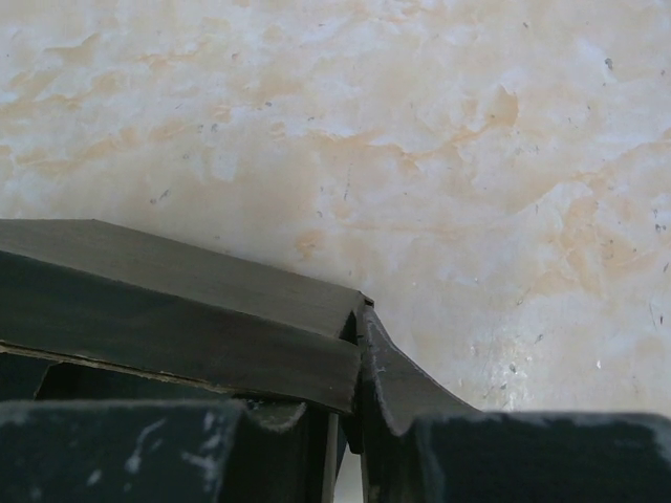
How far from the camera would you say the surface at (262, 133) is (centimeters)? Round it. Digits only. 22
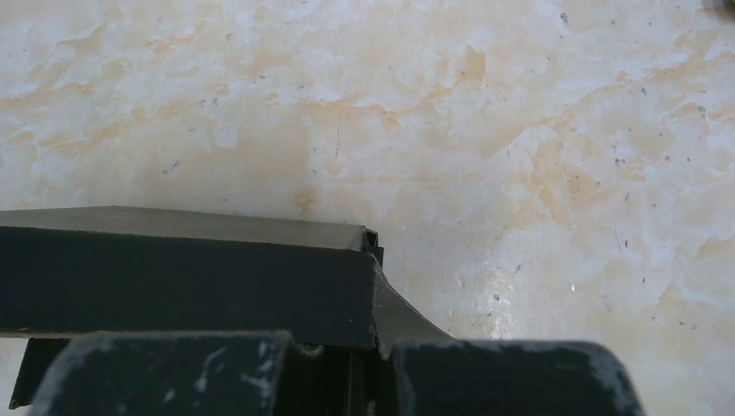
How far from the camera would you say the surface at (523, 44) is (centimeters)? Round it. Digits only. 20
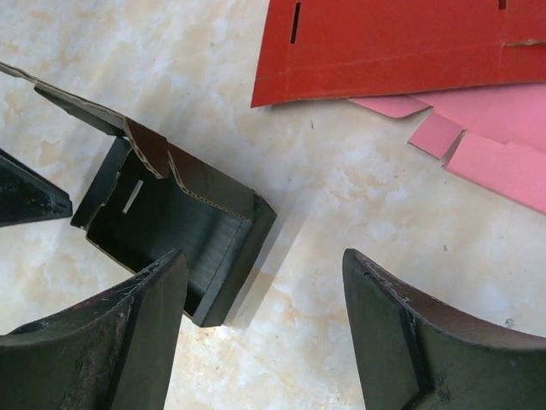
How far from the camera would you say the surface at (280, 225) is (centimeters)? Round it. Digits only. 24
